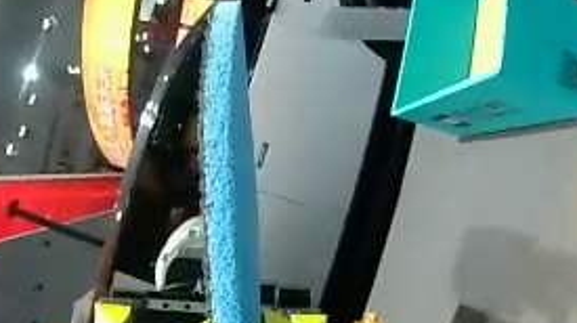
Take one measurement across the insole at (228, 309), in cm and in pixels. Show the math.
Actual size ≈ 1.1 cm
Endpoints: (211, 311), (261, 307)
Apparent size = √((261 - 211)² + (311 - 307)²) = 50 px
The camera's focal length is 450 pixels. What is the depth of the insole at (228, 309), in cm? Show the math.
Depth = focal length × actual size / apparent size = 450 × 1.1 / 50 = 9.9 cm
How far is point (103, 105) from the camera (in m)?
7.000
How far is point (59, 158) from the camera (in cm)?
750.8
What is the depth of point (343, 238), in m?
2.653
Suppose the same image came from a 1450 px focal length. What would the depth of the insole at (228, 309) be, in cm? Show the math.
Depth = focal length × actual size / apparent size = 1450 × 1.1 / 50 = 31.9 cm
